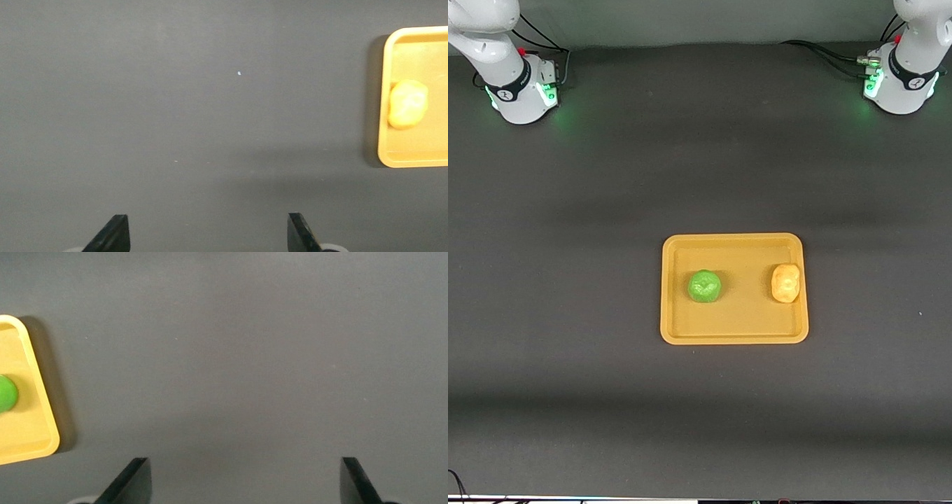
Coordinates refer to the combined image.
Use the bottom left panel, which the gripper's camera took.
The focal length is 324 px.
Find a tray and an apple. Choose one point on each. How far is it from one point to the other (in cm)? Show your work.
Tray: pixel (30, 442), depth ≈ 61.2 cm
Apple: pixel (1, 394), depth ≈ 55.8 cm
Gap across the image ≈ 10.0 cm
Depth gap = 61.2 - 55.8 = 5.4 cm
Distance = √(gap across the image² + depth gap²) = √(10.0² + 5.4²) = 11.4 cm
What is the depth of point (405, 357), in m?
0.586
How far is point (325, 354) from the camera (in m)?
0.586
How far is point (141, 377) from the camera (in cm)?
59.5
